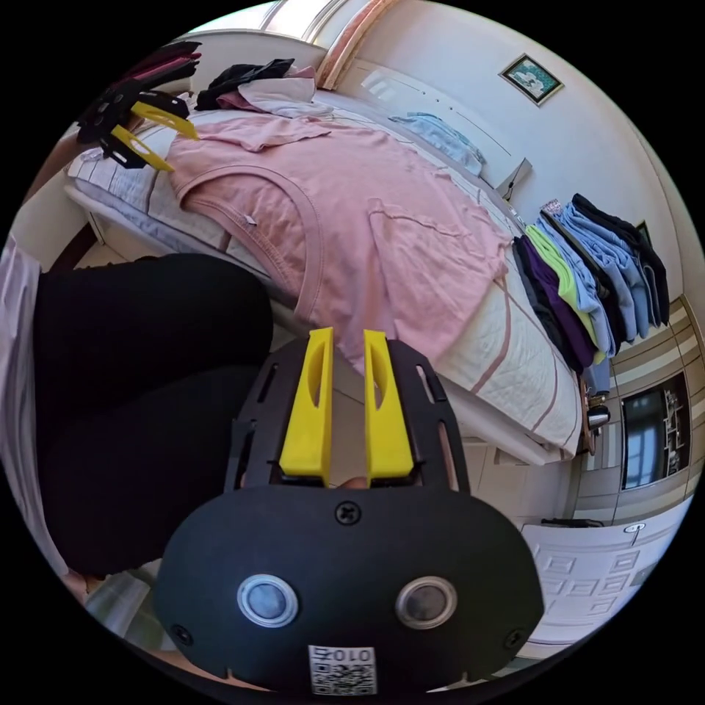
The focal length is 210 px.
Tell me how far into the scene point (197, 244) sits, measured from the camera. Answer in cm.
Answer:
18.7 centimeters
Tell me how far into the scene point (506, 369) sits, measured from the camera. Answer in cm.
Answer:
23.4 centimeters
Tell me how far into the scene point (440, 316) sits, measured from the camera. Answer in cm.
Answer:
19.1 centimeters
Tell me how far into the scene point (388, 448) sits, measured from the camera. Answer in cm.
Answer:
6.6 centimeters
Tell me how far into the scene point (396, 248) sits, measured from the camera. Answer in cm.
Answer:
18.4 centimeters
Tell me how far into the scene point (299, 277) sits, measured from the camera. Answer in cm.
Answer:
20.1 centimeters
